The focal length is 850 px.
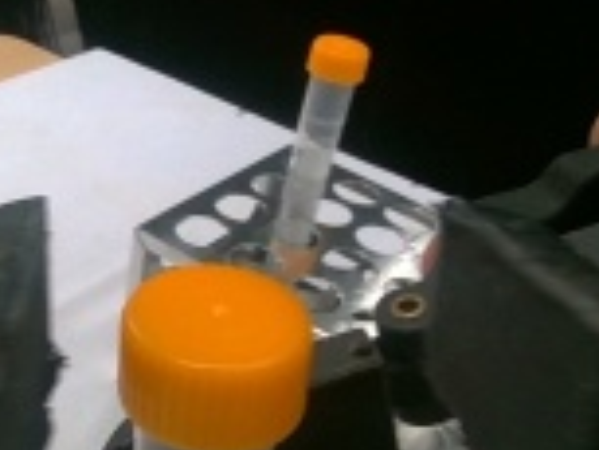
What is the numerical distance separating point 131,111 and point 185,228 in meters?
0.253

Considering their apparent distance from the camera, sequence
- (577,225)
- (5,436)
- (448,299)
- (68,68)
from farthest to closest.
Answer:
(68,68) > (577,225) > (448,299) > (5,436)

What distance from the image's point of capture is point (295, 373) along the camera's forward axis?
0.089m

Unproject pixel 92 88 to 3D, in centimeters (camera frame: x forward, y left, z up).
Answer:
(54.5, 13.6, 9.0)

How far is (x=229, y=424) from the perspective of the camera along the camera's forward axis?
0.282 feet

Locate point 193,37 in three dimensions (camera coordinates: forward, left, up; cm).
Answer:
(137.3, 17.4, 30.3)

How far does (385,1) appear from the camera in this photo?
1.151 m

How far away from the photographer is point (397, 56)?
1.171 m

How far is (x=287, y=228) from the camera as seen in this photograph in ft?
1.012

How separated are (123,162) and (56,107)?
0.076 meters

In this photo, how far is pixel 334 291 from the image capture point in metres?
0.281

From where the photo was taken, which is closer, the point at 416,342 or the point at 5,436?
the point at 5,436

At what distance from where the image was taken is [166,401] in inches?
3.36

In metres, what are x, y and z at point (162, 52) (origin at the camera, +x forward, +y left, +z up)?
(1.426, 0.233, 0.290)

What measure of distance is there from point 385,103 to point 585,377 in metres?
1.150

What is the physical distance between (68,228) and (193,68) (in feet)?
3.361

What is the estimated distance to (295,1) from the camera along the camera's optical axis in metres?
1.230

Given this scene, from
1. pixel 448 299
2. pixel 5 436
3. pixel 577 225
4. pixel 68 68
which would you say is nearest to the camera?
pixel 5 436

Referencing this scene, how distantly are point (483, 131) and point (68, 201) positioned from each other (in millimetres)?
798

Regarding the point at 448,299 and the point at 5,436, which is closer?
the point at 5,436

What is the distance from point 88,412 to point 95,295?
0.073 metres

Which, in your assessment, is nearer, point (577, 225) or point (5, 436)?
point (5, 436)

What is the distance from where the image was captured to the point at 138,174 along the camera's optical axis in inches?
18.31
